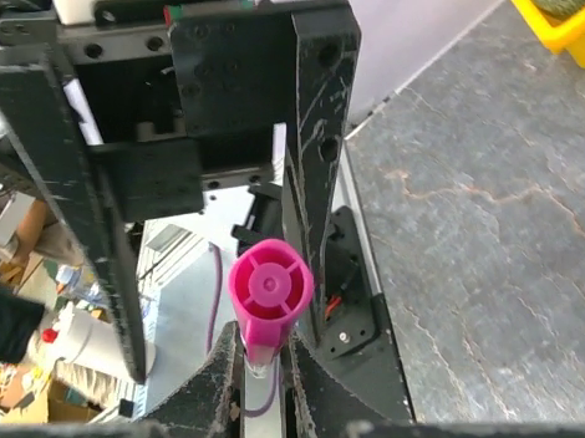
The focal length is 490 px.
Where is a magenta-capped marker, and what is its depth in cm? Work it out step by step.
Location: (270, 283)
Edges: (236, 310), (313, 290)
Span in pixels = √((313 − 236)² + (310 − 290)²) = 80 px
Physical span ≈ 1.3 cm
Depth = focal length × physical span ÷ span in pixels = 490 × 1.3 ÷ 80 = 8.0 cm
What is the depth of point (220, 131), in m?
0.18
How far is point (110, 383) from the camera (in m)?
0.91
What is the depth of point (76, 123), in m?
0.16
